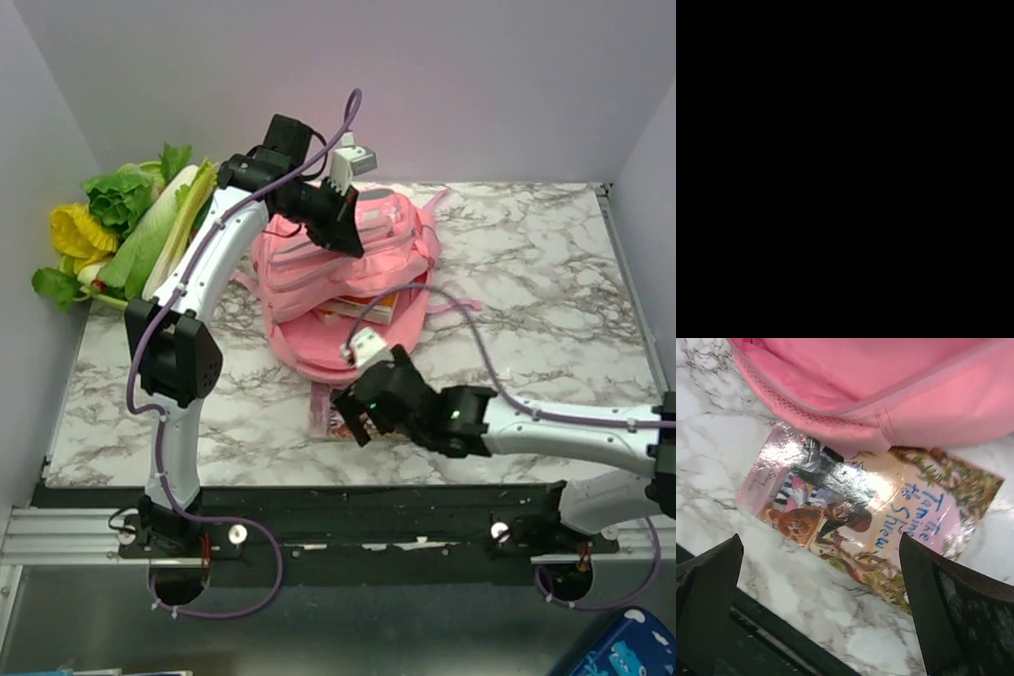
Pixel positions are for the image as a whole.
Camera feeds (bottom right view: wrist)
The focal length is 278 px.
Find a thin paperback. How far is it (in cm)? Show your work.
Pixel: (886, 515)
Opposite edges: (769, 436), (962, 550)
Apparent size = √((962 − 769)² + (550 − 436)²) = 224 px
True size ≈ 19.7 cm
Distance = focal length × true size ÷ apparent size = 278 × 19.7 ÷ 224 = 24.4 cm
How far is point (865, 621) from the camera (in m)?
0.249
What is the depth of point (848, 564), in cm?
23.7
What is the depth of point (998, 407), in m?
0.162
